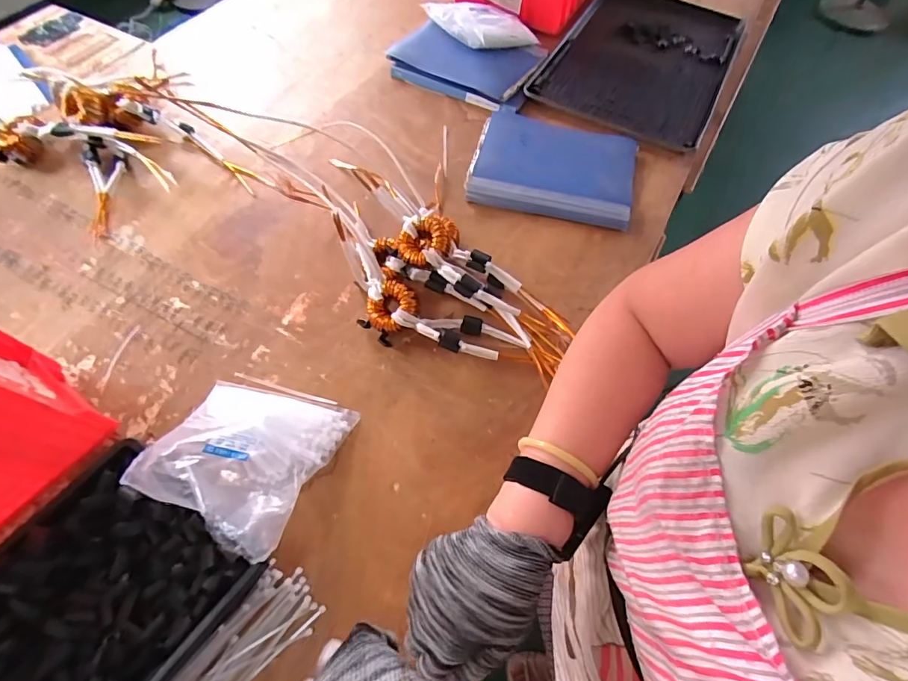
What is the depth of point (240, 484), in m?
0.543
